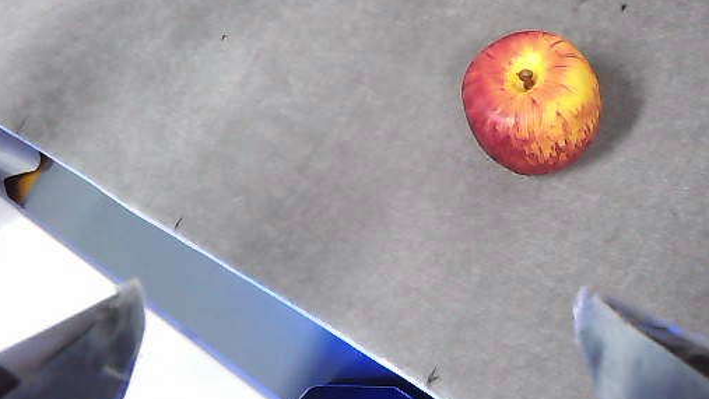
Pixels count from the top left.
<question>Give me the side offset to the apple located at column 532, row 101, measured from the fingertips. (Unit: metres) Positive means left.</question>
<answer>-0.083</answer>
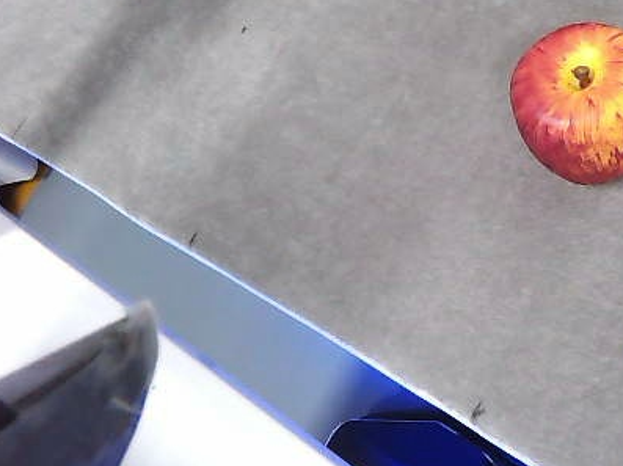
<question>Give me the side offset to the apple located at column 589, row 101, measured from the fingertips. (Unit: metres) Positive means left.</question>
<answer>-0.082</answer>
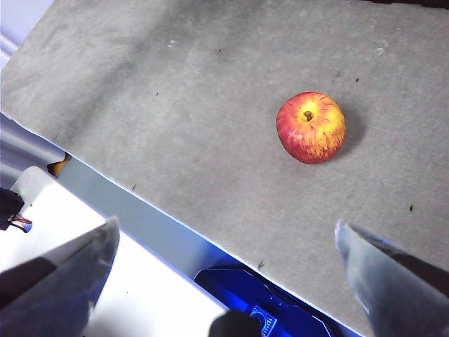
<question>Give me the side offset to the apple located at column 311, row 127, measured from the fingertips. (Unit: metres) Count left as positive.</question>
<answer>-0.081</answer>
